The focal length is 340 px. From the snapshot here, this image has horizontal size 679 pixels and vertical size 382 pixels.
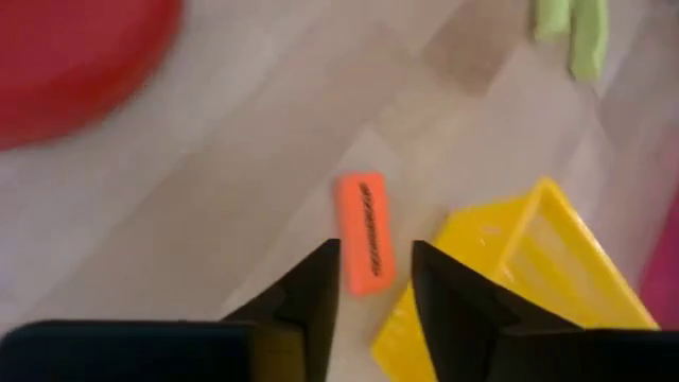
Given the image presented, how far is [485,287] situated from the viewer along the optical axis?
2.86 inches

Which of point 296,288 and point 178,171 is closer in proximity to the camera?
point 296,288

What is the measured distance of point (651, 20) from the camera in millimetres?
315

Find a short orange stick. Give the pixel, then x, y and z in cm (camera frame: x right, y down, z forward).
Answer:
[364, 233], at (1.0, 1.8, 15.9)

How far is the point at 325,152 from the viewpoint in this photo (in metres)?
0.160

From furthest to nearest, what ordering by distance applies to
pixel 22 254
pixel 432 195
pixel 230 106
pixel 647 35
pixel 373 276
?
pixel 647 35, pixel 432 195, pixel 373 276, pixel 230 106, pixel 22 254

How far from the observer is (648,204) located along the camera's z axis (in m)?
0.306

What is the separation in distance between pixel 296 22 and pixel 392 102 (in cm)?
6.0

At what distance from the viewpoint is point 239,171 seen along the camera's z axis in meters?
0.142

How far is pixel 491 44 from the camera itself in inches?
8.44

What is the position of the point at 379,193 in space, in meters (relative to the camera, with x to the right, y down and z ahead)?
(0.018, -0.001, 0.168)

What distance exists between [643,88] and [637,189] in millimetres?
92

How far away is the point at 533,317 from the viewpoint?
6.0 cm

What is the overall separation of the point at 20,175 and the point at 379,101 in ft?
0.475

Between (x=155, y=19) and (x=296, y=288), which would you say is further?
(x=155, y=19)

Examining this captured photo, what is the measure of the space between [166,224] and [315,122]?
0.076 meters

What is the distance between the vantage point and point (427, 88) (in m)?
0.189

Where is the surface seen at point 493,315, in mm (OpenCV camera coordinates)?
(27, 22, 61)
